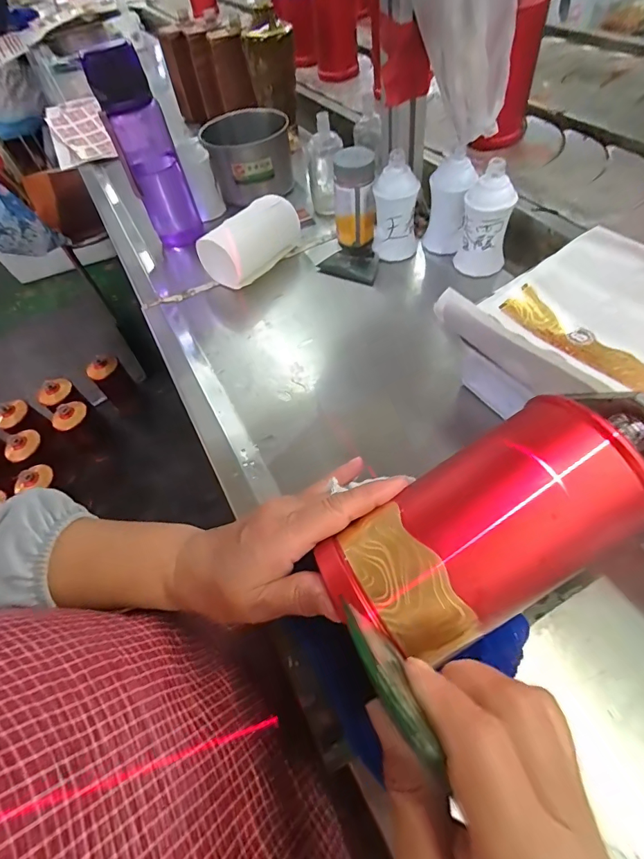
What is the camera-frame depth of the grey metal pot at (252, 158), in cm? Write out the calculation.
Opposite edges: (241, 109), (241, 209)
Physical size across the view: about 16.2 cm
Apparent size = 209 - 109 = 100 px
Focal length: about 420 px
Distance = focal length * physical size / apparent size = 420 * 16.2 / 100 = 68.0 cm
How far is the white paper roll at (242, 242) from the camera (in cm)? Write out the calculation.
Opposite edges: (207, 274), (296, 211)
Physical size across the view: about 14.7 cm
Apparent size = sqrt((296 - 207)^2 + (274 - 211)^2) = 109 px
Distance = focal length * physical size / apparent size = 420 * 14.7 / 109 = 56.6 cm
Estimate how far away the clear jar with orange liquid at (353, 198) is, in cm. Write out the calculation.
Opposite edges: (354, 146), (353, 249)
Physical size across the view: about 13.5 cm
Apparent size = sqrt((354 - 353)^2 + (249 - 146)^2) = 103 px
Distance = focal length * physical size / apparent size = 420 * 13.5 / 103 = 55.0 cm
